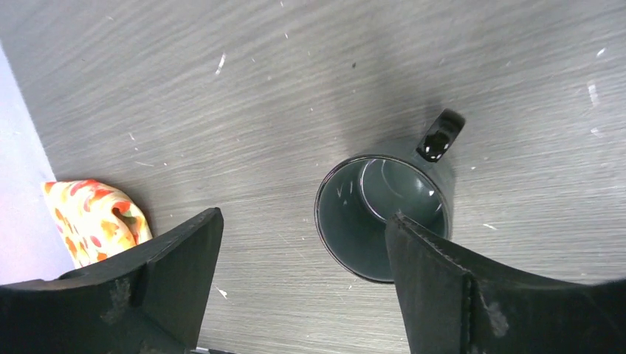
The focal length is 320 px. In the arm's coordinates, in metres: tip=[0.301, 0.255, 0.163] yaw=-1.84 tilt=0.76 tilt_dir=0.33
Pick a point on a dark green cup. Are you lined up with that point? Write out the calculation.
Dark green cup: pixel (394, 180)
Where the gripper would land if lowered vertically: (386, 160)
Gap right in the picture ≈ 0.008 m
Gap up in the picture ≈ -0.018 m
Picture right, in the arm's axes = (cos(yaw), sin(yaw)) = (cos(-1.84), sin(-1.84)) = (-0.266, -0.964)
Picture up, in the arm's axes = (-sin(yaw), cos(yaw)) = (0.964, -0.266)
Move = gap right × picture right + gap up × picture up = 0.008 × (-0.266, -0.964) + (-0.018) × (0.964, -0.266) = (-0.019, -0.003) m
New position = tip + move = (0.301, 0.255) + (-0.019, -0.003) = (0.282, 0.252) m
Length of the move = √((-0.019)² + (-0.003)²) = 0.019 m
Lined up (within 0.02 m)? 0.019 < 0.02, so yes
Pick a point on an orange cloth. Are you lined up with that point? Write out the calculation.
Orange cloth: pixel (98, 217)
Where the gripper would land if lowered vertically: (386, 160)
Gap right in the picture ≈ -0.370 m
Gap up in the picture ≈ -0.106 m
Picture right, in the arm's axes = (cos(yaw), sin(yaw)) = (cos(-1.84), sin(-1.84)) = (-0.266, -0.964)
Picture up, in the arm's axes = (-sin(yaw), cos(yaw)) = (0.964, -0.266)
Move = gap right × picture right + gap up × picture up = -0.370 × (-0.266, -0.964) + (-0.106) × (0.964, -0.266) = (-0.004, 0.385) m
New position = tip + move = (0.301, 0.255) + (-0.004, 0.385) = (0.297, 0.640) m
Length of the move = √((-0.004)² + 0.385²) = 0.385 m
Lined up (within 0.02 m)? 0.385 ≥ 0.02, so no
